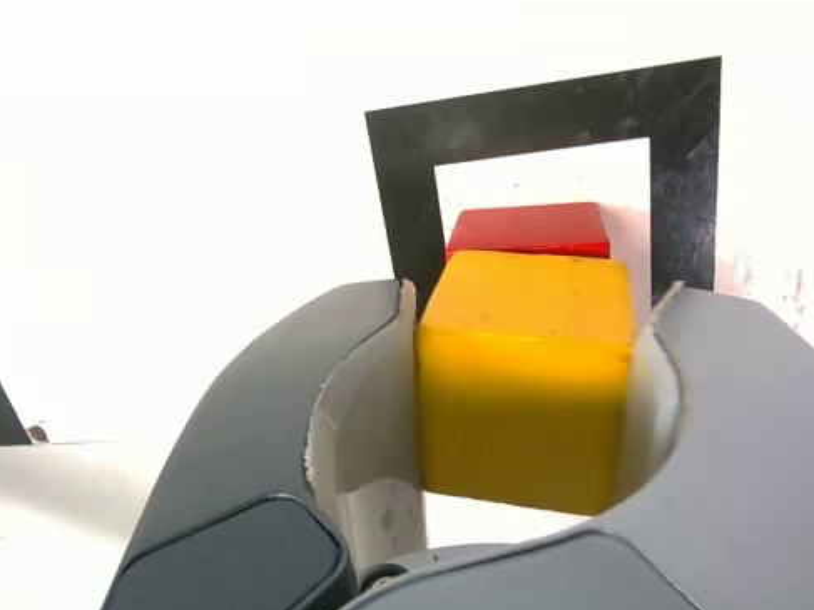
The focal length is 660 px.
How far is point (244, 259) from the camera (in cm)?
21.7
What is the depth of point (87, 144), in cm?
20.8
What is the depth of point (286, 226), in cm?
20.9
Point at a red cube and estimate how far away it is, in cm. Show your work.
Pixel: (570, 231)
Endpoints: (453, 230), (605, 230)
Apparent size = 605 - 453 = 152 px
Physical size: about 3.9 cm
Depth = focal length * physical size / apparent size = 660 * 3.9 / 152 = 16.9 cm
